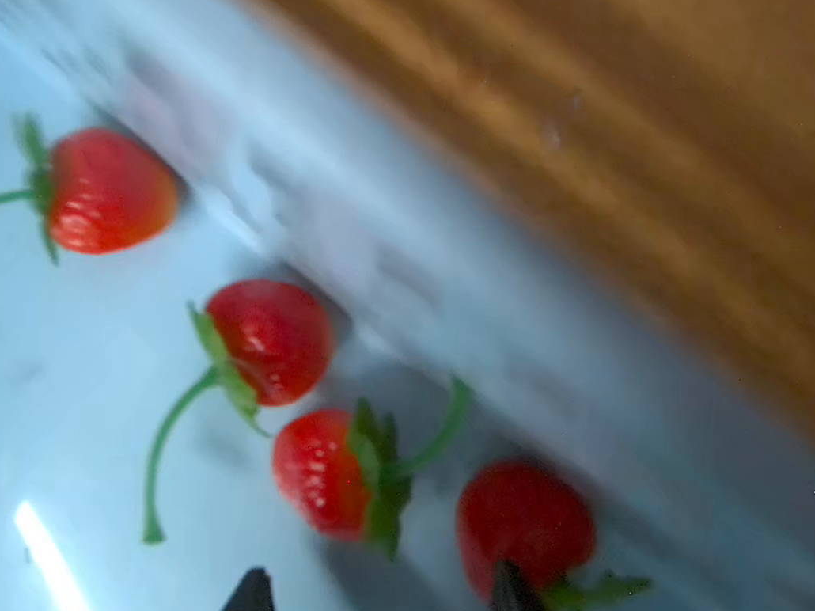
Q1. Do you know how far the fingertips are from the red strawberry at (345, 476) in centimeters? No need to be exact. Return JSON.
A1. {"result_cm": 2}

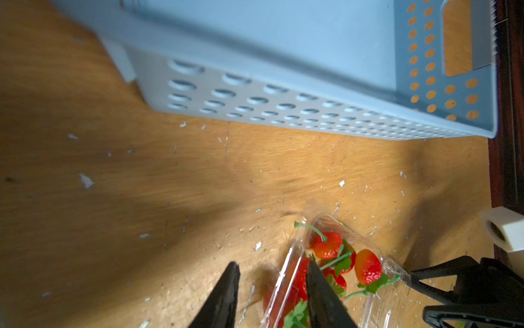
Q2. Do you know how far the fingertips are from the light blue basket at (319, 49) in centimeters? No need to be exact. Return JSON.
A2. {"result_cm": 17}

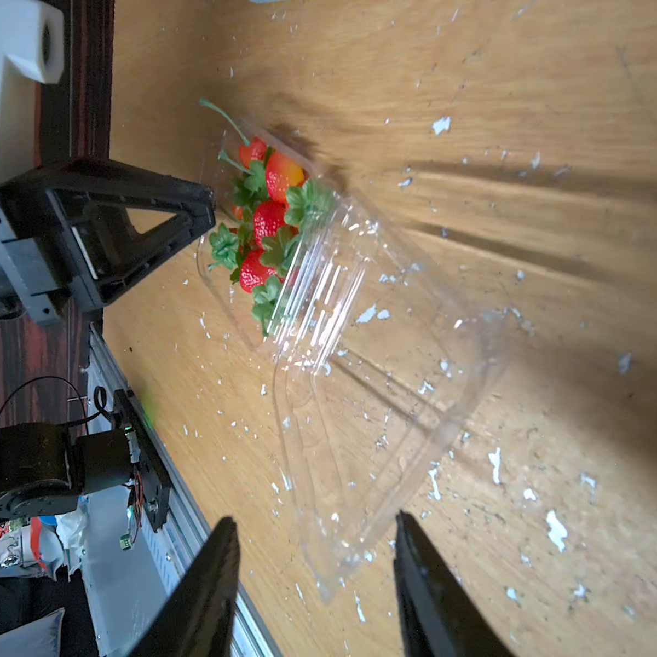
Q3. Do you know how far the fingertips are from the red strawberry at (286, 174) in centimeters? No need to be exact. Return JSON.
A3. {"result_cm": 16}

